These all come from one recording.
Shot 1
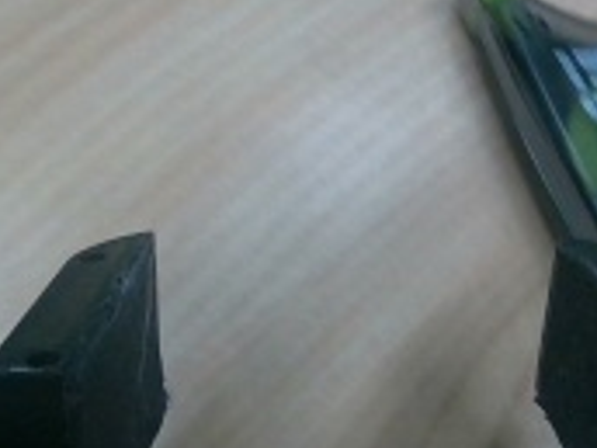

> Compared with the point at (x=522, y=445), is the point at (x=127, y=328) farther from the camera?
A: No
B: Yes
A
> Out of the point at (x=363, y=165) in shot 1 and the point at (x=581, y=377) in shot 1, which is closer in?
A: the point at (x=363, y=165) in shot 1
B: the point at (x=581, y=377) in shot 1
B
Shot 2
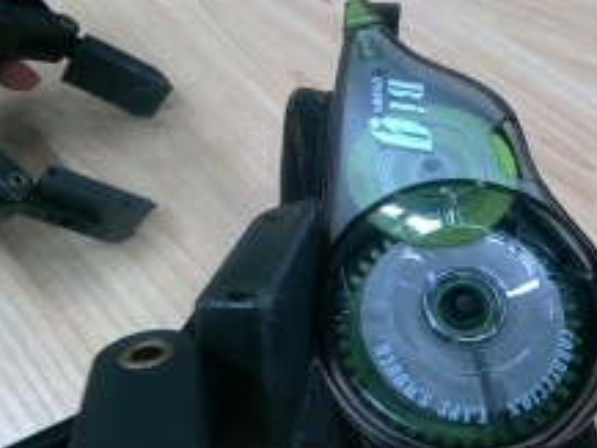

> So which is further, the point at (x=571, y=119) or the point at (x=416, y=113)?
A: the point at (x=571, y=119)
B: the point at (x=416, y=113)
A
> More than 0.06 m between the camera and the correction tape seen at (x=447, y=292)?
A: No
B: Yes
B
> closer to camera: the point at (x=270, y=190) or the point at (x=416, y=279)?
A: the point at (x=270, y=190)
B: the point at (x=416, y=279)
B
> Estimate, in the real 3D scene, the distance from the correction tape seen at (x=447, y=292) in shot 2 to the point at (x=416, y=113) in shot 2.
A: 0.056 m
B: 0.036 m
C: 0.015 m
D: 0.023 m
B
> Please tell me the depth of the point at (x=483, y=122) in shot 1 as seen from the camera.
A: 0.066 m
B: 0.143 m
B
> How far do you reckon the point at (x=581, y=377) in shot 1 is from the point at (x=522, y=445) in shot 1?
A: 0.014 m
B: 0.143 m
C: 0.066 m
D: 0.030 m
D
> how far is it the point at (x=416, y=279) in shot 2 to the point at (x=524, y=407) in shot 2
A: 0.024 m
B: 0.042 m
A
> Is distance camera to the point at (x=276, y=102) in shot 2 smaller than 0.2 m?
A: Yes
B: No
B
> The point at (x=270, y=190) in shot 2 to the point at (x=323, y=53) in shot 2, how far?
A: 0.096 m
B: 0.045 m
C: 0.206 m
A
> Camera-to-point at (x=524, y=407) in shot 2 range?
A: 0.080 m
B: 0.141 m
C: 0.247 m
A
